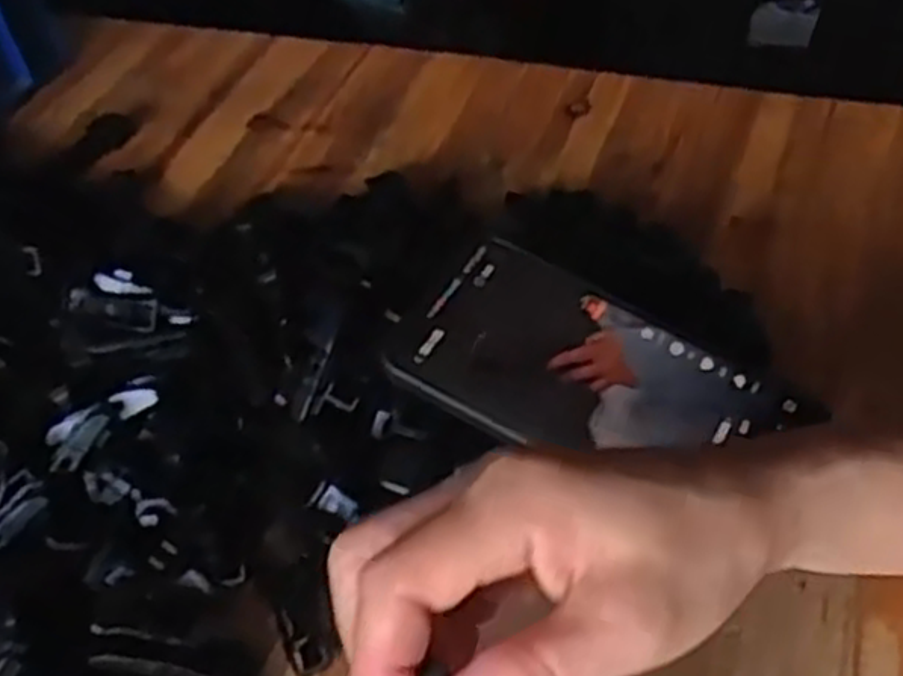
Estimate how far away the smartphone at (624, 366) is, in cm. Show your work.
Opposite edges: (474, 248), (824, 420)
True size parallel to the image plane ≈ 15.3 cm
Size in pixels = √((824 - 474)² + (420 - 248)²) = 390 px
Focal length ≈ 1040 px
Distance from the camera = focal length · true size / size in pixels = 1040 · 15.3 / 390 = 40.8 cm
